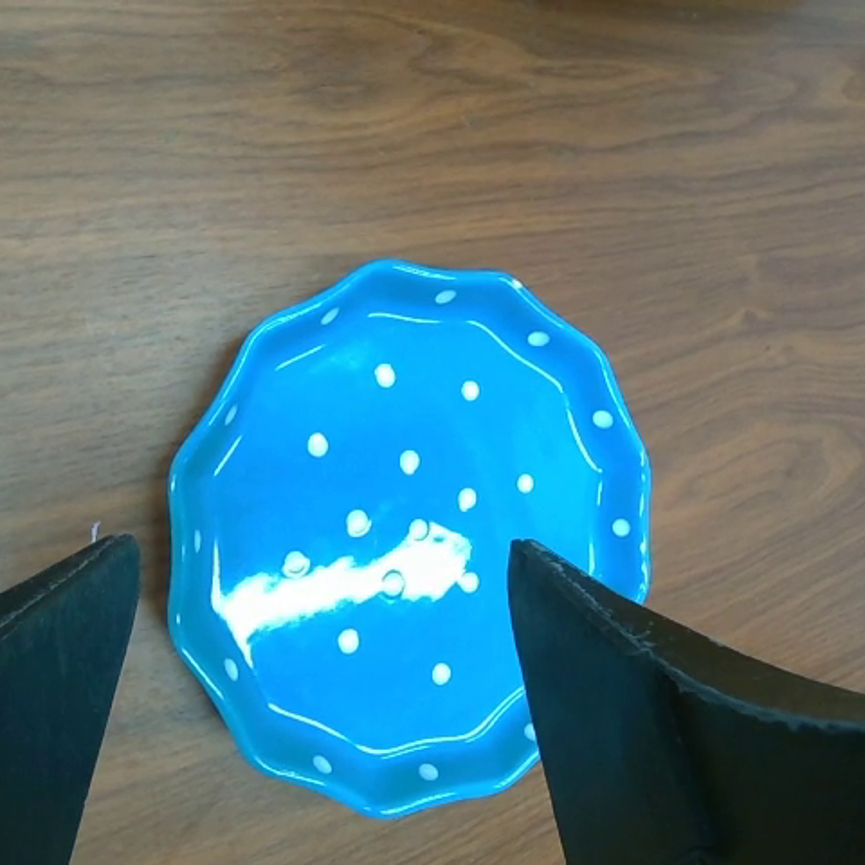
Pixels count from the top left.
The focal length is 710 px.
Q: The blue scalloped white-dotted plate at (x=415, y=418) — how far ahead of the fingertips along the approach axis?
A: 9.9 centimetres
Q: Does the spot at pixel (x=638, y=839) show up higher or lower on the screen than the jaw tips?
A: Lower
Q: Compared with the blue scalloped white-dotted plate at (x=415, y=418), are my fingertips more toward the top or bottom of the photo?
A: Bottom
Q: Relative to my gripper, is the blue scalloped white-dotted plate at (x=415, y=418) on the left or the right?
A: Right
